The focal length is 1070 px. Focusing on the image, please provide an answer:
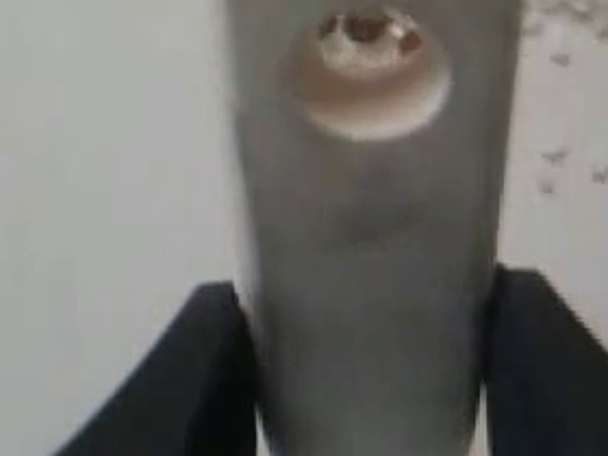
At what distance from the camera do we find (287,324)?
107 millimetres

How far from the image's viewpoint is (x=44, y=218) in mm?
241

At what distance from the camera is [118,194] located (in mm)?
227

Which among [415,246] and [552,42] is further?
[552,42]

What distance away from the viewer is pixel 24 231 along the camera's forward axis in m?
0.245

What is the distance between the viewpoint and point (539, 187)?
18.0 cm

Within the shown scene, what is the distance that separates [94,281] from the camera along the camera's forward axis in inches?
9.49

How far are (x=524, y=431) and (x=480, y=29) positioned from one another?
3.7 centimetres

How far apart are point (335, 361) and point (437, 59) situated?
3.9 centimetres

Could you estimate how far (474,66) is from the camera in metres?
0.084

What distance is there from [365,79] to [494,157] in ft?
0.046

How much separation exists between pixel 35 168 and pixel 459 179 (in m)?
0.160

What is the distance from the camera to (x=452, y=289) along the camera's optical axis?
0.104 meters

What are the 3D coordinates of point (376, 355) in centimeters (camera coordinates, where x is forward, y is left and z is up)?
(11.1, -0.7, -1.3)

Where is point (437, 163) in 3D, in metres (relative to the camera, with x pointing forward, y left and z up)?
(0.092, -0.011, 0.005)

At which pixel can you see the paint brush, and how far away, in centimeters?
[365,229], 9.7 centimeters

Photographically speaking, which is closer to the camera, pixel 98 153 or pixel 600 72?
pixel 600 72

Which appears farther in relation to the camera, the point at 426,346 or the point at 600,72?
the point at 600,72
